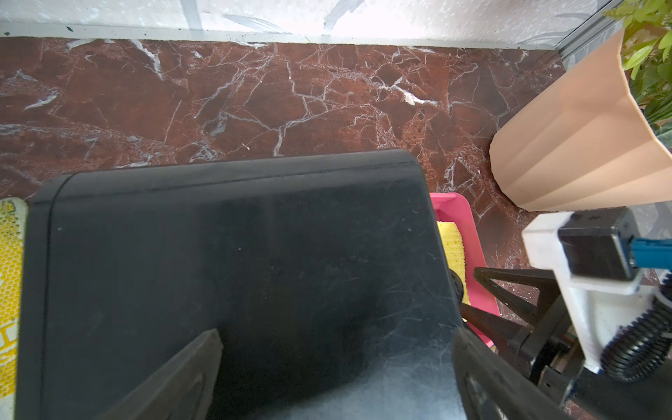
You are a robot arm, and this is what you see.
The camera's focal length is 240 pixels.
The estimated depth of point [490, 115] from the camera is 44.2 centimetres.
The estimated depth of point [140, 17] from the camera is 32.1 centimetres.
The estimated depth of point [296, 386] from the camera is 9.9 centimetres.
The estimated depth of point [93, 65] from the camera is 28.9 centimetres.
The estimated depth of point [84, 33] from the camera is 29.8 centimetres.
The estimated depth of point [539, 339] from the camera is 16.5 centimetres.
Point [143, 377] is at a depth of 9.0 centimetres.
